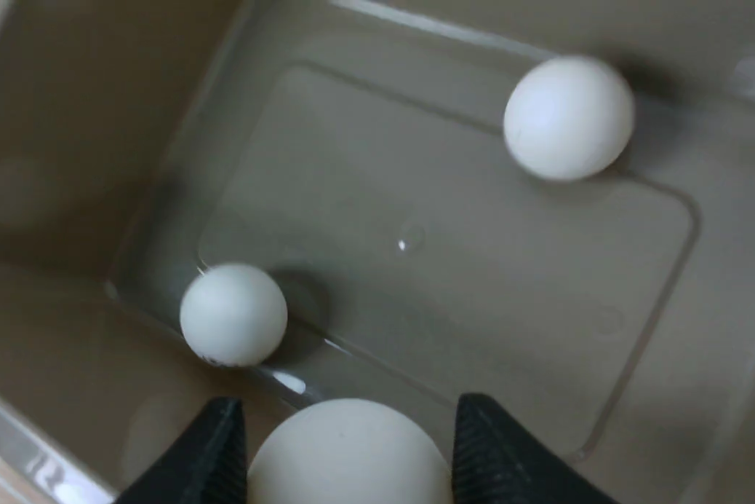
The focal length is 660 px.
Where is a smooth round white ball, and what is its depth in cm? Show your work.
Position in the image: (569, 117)
Opposite edges: (504, 118), (634, 118)
Apparent span = 634 - 504 = 130 px
Actual span ≈ 4.0 cm
Distance = focal length * actual span / apparent span = 660 * 4.0 / 130 = 20.3 cm
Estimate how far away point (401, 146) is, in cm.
26.3
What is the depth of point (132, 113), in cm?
28.5
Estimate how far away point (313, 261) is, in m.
0.268
